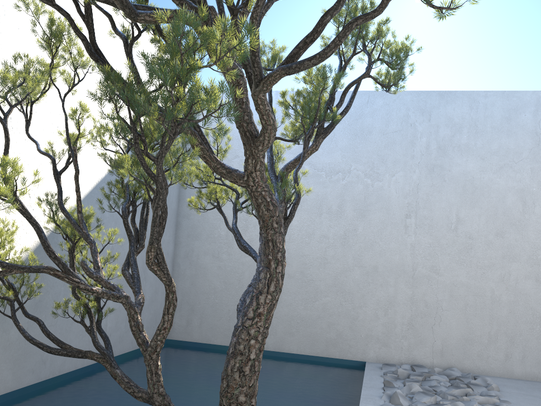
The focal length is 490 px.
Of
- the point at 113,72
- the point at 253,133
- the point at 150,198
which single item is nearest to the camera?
the point at 113,72

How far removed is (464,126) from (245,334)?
3723 mm

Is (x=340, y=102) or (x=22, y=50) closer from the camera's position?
(x=340, y=102)

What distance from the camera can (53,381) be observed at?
346 centimetres

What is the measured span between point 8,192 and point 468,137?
431cm

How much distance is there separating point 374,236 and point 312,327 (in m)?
1.13

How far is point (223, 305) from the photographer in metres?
5.22

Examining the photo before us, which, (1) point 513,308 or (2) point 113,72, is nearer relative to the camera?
(2) point 113,72

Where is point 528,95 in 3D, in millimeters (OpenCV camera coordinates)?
(2488, -1035, 4825)

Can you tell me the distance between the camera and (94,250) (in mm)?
2348

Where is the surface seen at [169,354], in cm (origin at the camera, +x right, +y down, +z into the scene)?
(-98, 147, 473)

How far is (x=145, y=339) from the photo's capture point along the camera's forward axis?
88.5 inches

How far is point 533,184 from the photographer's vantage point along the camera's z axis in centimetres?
471

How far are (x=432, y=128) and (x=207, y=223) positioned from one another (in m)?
2.53

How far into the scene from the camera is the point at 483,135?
4.87 metres

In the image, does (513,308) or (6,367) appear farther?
(513,308)

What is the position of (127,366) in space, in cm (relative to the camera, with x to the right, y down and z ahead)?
(-122, 139, 416)

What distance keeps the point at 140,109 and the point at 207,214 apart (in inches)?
144

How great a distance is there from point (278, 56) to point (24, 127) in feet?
5.39

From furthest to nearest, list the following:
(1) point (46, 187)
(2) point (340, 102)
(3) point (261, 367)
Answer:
(3) point (261, 367) → (1) point (46, 187) → (2) point (340, 102)

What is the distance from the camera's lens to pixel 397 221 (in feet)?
16.2

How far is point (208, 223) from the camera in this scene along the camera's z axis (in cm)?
537

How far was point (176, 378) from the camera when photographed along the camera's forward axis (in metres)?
3.86
